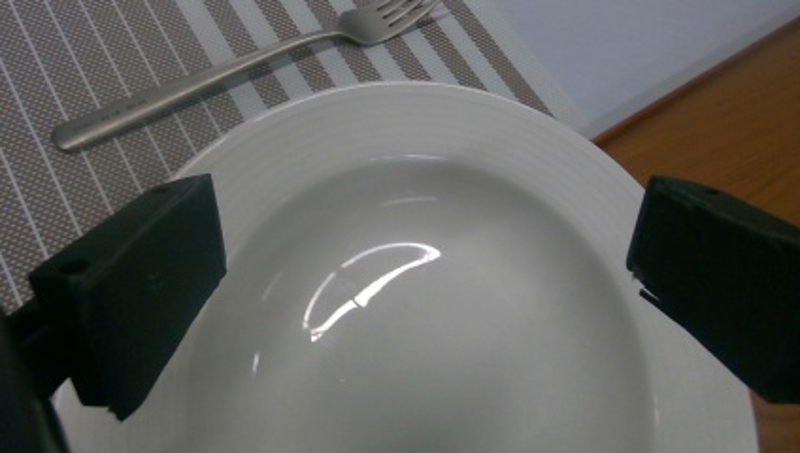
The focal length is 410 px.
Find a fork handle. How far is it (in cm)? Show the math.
Position in the image: (134, 108)
Opposite edges: (55, 143), (312, 32)
Size in pixels = √((312 - 55)² + (143 - 32)²) = 280 px
Physical size ≈ 11.7 cm
Depth = focal length · physical size / size in pixels = 410 · 11.7 / 280 = 17.1 cm
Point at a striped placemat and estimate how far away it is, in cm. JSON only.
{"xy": [89, 51], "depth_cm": 17.7}
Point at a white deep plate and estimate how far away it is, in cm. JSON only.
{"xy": [425, 321], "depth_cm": 15.9}
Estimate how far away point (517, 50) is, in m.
0.218
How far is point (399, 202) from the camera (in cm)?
16.4
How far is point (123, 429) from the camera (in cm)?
11.3
